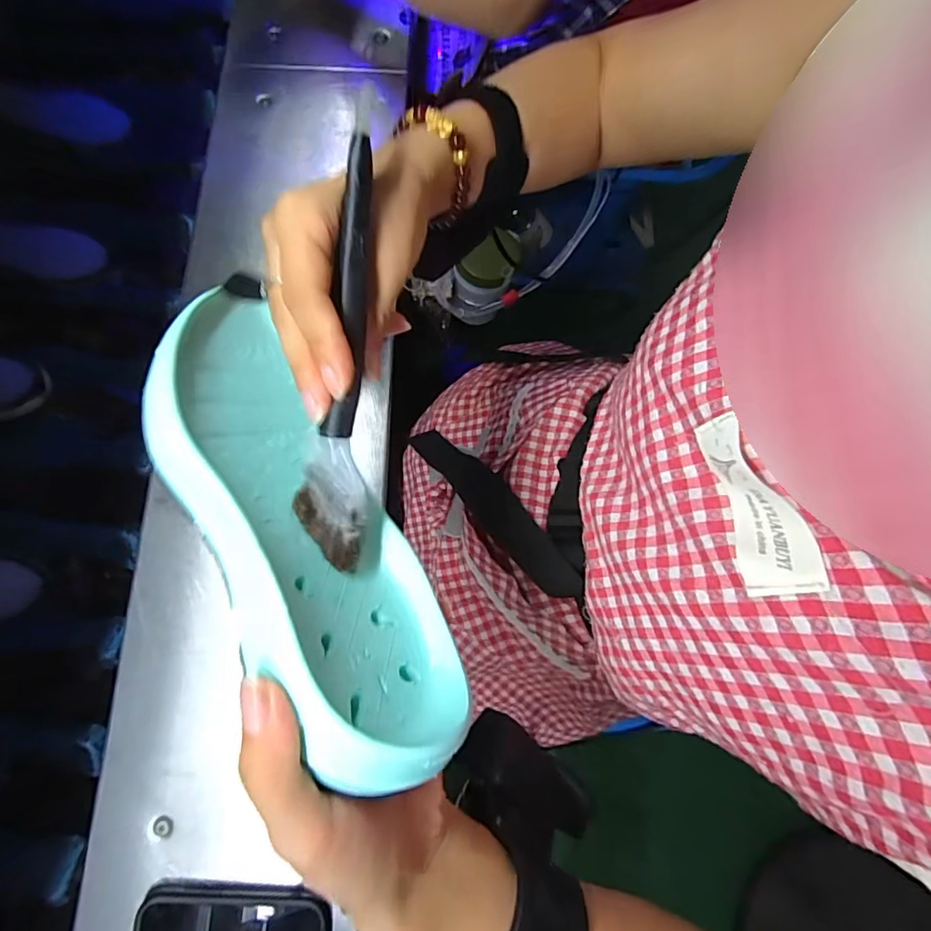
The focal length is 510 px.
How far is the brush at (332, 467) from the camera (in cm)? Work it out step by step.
Opposite edges: (371, 142), (321, 551)
Actual span across the view ≈ 17.0 cm
Span in pixels = √((371 − 321)² + (551 − 142)²) = 412 px
Depth = focal length × actual span ÷ span in pixels = 510 × 17.0 ÷ 412 = 21.0 cm
